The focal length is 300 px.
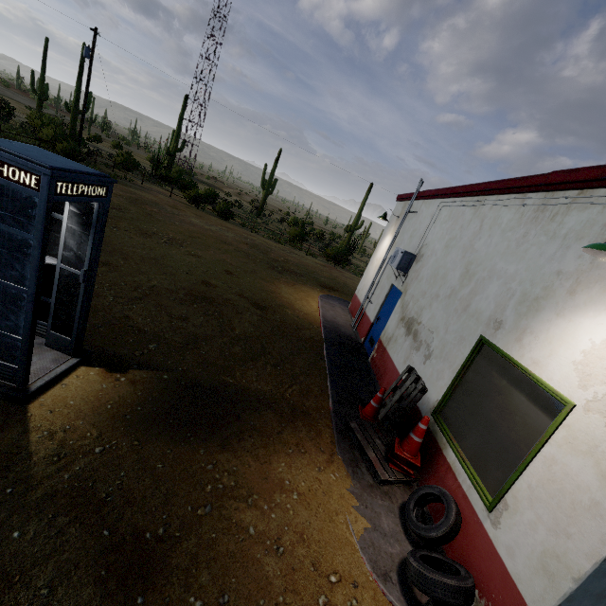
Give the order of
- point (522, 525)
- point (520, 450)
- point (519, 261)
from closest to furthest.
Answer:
point (522, 525), point (520, 450), point (519, 261)

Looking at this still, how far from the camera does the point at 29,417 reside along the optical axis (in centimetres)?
345

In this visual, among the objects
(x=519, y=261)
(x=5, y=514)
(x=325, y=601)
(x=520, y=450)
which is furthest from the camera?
(x=519, y=261)

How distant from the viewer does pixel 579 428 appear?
2938 mm

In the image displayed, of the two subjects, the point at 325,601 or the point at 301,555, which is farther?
the point at 301,555

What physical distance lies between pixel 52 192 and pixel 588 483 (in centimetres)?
567

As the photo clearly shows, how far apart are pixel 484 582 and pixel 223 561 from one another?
2.79m

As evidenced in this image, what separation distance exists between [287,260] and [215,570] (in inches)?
628

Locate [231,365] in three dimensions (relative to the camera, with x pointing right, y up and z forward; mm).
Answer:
(-1420, -1232, 6020)

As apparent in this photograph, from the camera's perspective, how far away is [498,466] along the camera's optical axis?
3.67m

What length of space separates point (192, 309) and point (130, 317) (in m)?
1.64

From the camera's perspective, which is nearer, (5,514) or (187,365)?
(5,514)

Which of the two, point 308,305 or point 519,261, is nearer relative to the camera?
point 519,261

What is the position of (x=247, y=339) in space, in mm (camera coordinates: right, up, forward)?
(-1315, -866, 7195)

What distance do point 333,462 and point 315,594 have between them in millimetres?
1758

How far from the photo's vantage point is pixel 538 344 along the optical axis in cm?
370

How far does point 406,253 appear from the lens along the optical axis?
8078 mm

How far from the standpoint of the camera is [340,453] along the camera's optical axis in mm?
4863

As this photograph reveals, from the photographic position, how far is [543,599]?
271cm

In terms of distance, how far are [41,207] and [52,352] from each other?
2.29 meters

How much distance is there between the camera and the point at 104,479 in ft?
10.4

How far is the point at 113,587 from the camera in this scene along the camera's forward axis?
96.0 inches

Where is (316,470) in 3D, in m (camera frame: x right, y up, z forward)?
(0.20, -2.39, 4.32)
